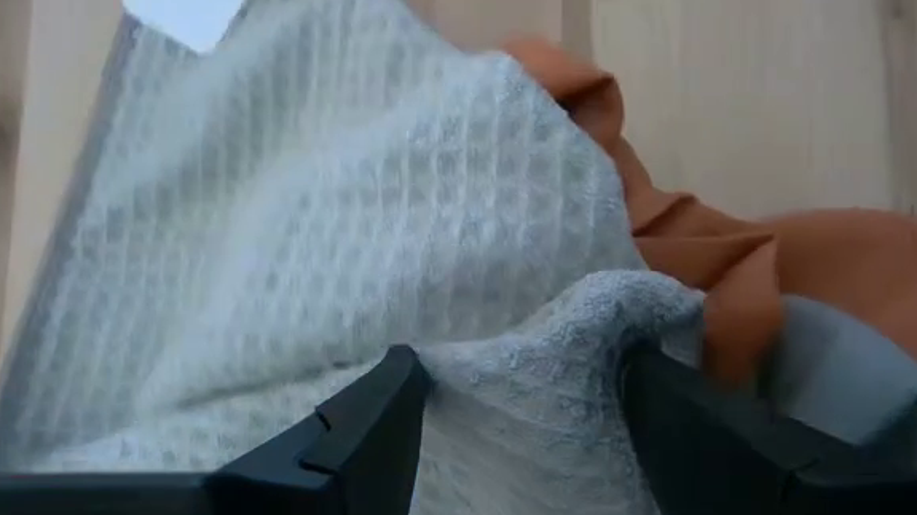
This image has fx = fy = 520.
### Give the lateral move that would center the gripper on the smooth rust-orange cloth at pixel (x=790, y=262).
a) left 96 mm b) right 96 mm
b)

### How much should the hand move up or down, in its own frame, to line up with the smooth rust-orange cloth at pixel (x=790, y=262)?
Up 3 mm.

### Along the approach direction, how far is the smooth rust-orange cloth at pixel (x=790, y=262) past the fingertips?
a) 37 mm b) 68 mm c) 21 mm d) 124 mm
b)

